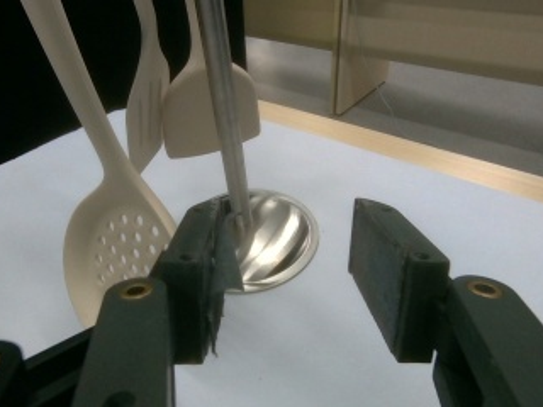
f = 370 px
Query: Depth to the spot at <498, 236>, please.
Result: Close to 36.8cm.
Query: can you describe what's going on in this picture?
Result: a dark two-fingered gripper is reaching toward some hanging kitchen utensils, with its left finger close to the handle of a shiny ladle. a few beige utensils hang to the left, including one with round holes. below them is a plain white surface with a light wood-coloured edge.
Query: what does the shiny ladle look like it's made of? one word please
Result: metal
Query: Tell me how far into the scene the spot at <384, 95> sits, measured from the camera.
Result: It's about 218.6cm away.
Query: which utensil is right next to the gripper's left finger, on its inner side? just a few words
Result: the shiny silver ladle
